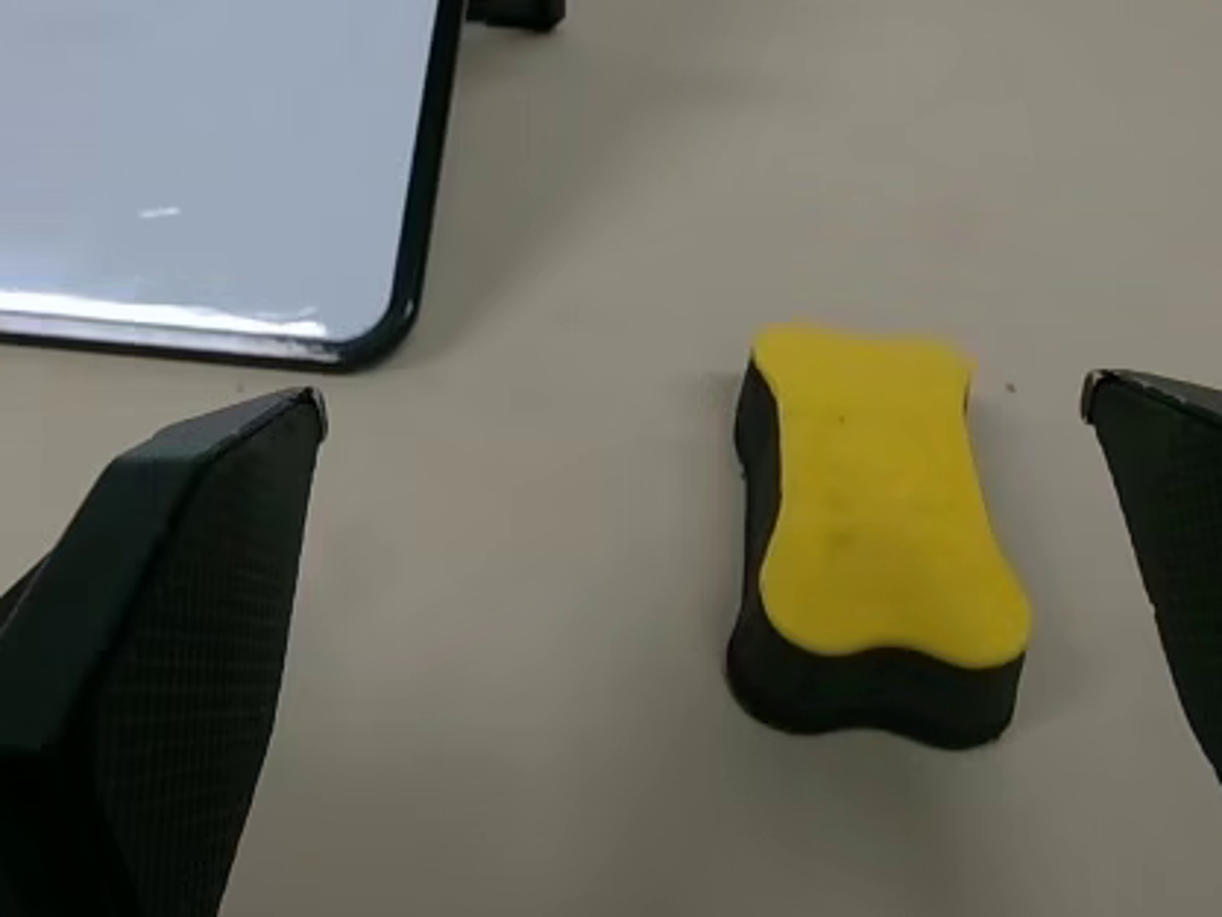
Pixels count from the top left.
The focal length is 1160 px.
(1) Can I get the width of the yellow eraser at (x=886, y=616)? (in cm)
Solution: 3.7
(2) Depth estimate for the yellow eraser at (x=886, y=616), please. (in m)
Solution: 0.164
